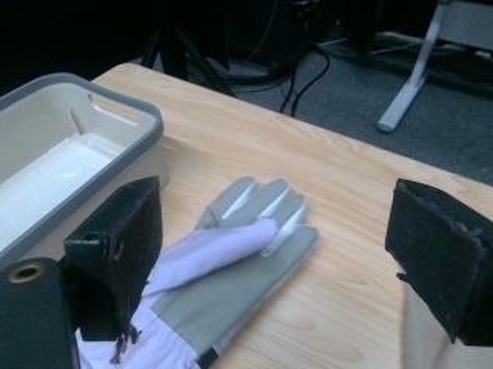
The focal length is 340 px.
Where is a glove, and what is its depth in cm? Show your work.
Position in the image: (221, 271)
Edge pixels: (172, 246), (250, 315)
Size in the image = √((250 - 172)² + (315 - 246)²) = 104 px
True size ≈ 9.0 cm
Depth = focal length × true size / size in the image = 340 × 9.0 / 104 = 29.4 cm
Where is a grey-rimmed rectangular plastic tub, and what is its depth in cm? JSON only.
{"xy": [20, 168], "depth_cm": 41.7}
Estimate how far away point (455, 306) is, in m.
0.07
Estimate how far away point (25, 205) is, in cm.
38.0
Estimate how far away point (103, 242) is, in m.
0.06
